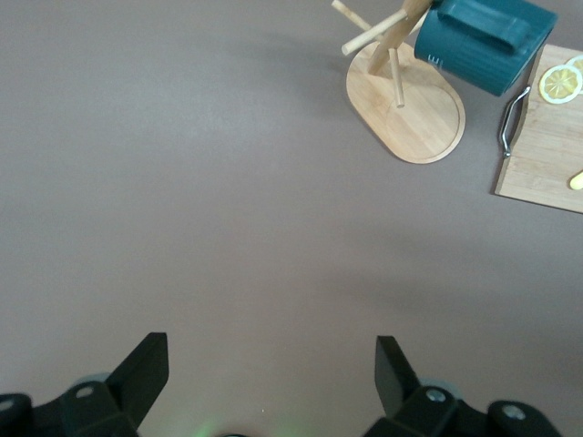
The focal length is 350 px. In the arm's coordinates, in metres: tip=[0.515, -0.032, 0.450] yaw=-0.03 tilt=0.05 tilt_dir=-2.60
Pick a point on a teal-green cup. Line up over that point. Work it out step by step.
Teal-green cup: pixel (485, 41)
Going straight down, the gripper lands at: (298, 228)
Offset right in the picture ≈ 0.173 m
Offset up in the picture ≈ 0.199 m
Picture right, in the arm's axes = (cos(yaw), sin(yaw)) = (cos(-0.03), sin(-0.03)) = (1.000, -0.030)
Picture up, in the arm's axes = (-sin(yaw), cos(yaw)) = (0.030, 1.000)
Move = offset right × picture right + offset up × picture up = 0.173 × (1.000, -0.030) + 0.199 × (0.030, 1.000) = (0.179, 0.194) m
Goal = tip + move = (0.515, -0.032) + (0.179, 0.194) = (0.694, 0.162) m
Distance to move = √(0.179² + 0.194²) = 0.264 m
Already lined up (within 0.02 m)? 0.264 ≥ 0.02, so no
